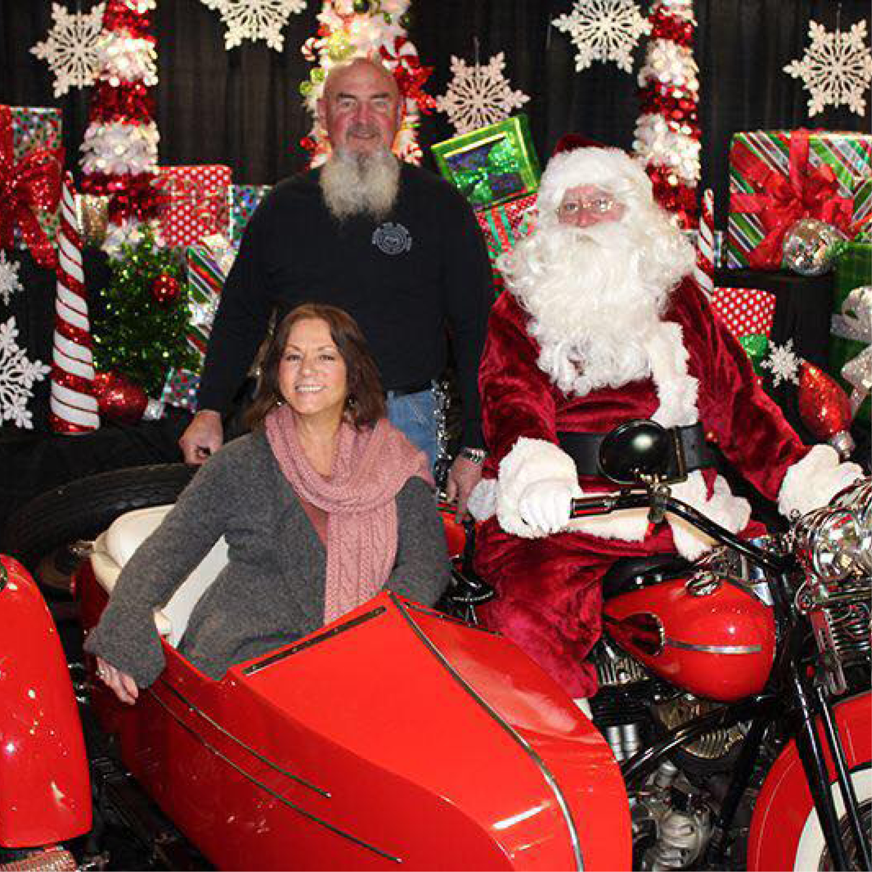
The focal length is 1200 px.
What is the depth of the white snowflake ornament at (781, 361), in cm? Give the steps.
Edges: (774, 342), (774, 387)
True size ≈ 28.4 cm
Apparent size = 387 − 342 = 45 px
Depth = focal length × true size ÷ apparent size = 1200 × 28.4 ÷ 45 = 757.3 cm
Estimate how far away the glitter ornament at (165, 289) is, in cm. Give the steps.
Edges: (165, 273), (165, 306)
True size ≈ 18.5 cm
Apparent size = 306 − 273 = 33 px
Depth = focal length × true size ÷ apparent size = 1200 × 18.5 ÷ 33 = 672.7 cm
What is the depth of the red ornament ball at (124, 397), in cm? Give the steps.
Edges: (96, 397), (148, 397)
True size ≈ 28.4 cm
Apparent size = 148 − 96 = 52 px
Depth = focal length × true size ÷ apparent size = 1200 × 28.4 ÷ 52 = 655.4 cm
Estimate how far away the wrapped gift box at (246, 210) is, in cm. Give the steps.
Edges: (269, 185), (235, 243)
True size ≈ 44.2 cm
Apparent size = √((269 − 235)² + (243 − 185)²) = 67 px
Depth = focal length × true size ÷ apparent size = 1200 × 44.2 ÷ 67 = 791.6 cm
